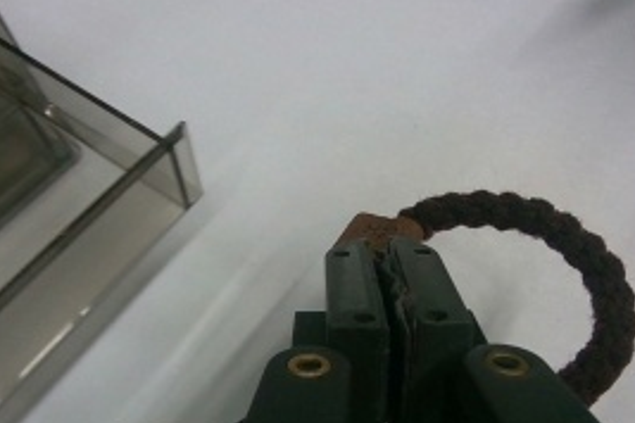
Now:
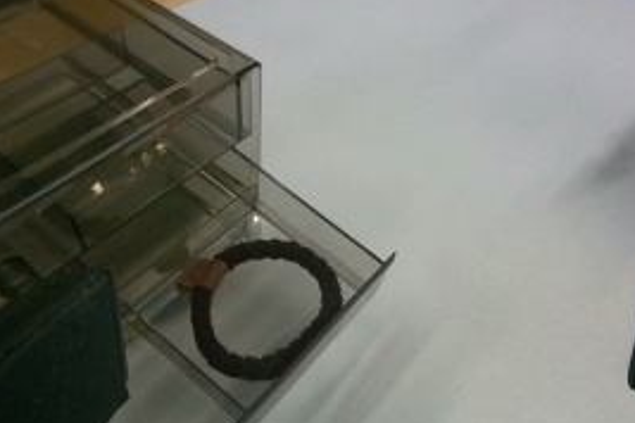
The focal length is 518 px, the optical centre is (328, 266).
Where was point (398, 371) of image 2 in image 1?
[271, 313]
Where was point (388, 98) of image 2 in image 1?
out of view
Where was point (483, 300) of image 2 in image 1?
[401, 202]
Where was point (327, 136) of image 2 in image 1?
[193, 17]
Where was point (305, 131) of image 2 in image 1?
[164, 14]
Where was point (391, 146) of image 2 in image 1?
[280, 17]
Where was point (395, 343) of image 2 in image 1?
[270, 274]
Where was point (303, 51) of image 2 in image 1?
out of view
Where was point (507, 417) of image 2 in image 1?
hidden
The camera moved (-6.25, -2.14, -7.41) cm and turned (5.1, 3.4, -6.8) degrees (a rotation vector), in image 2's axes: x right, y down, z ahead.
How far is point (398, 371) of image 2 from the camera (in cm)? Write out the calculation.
Match in image 1: (271, 313)
Lens distortion: small
Without the rotation = (271, 313) rotated by (-5.1, -3.4, 6.8) degrees = (231, 351)
Disparity in x = 231 − 398 = -167 px
Pixels from centre = 231 − 328 = -97 px
Depth = (focal length × move right − pixels from centre × move ahead) ÷ disparity = (518 × (-6.25) − (-97) × (-7.41)) ÷ (-167) = (-3237.5 − 718.77) ÷ (-167) = -3956.27 ÷ (-167) = 23.7 cm
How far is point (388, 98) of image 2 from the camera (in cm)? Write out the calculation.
Match in image 1: out of view, so can't triangulate
Depth by eye ≈ 34.4 cm
